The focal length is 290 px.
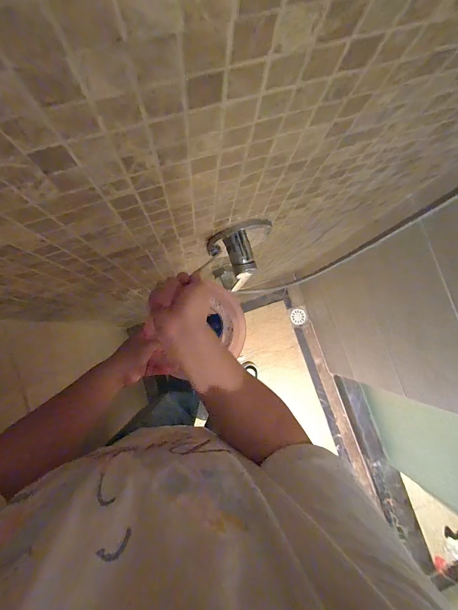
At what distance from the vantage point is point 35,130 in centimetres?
17.8

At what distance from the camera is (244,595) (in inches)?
7.36

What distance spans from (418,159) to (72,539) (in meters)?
0.602

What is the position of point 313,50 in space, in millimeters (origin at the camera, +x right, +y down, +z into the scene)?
(54, -162, 184)

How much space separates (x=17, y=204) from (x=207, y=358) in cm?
27.2

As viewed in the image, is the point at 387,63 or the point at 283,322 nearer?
the point at 387,63

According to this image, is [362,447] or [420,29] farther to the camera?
[362,447]

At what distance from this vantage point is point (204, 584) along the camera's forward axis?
193 mm

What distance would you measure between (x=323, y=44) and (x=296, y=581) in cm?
35.0

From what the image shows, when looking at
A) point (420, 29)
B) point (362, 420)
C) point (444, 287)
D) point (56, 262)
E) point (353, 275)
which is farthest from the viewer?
point (362, 420)

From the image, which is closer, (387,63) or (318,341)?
(387,63)

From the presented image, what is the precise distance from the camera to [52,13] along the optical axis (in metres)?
0.122

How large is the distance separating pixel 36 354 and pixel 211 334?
1.424 feet

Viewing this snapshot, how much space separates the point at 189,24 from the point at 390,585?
362mm

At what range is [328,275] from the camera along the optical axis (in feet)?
4.292

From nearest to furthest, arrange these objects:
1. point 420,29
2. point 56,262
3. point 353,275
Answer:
point 420,29 → point 56,262 → point 353,275

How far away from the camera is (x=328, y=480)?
319mm

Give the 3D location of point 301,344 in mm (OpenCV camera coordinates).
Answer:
(392, 214, 1551)

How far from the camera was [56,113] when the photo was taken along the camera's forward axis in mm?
170

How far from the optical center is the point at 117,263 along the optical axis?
0.462m

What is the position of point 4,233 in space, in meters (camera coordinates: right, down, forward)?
(-0.211, -0.067, 0.271)

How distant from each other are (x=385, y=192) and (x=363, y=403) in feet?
3.908

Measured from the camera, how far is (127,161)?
0.760 ft
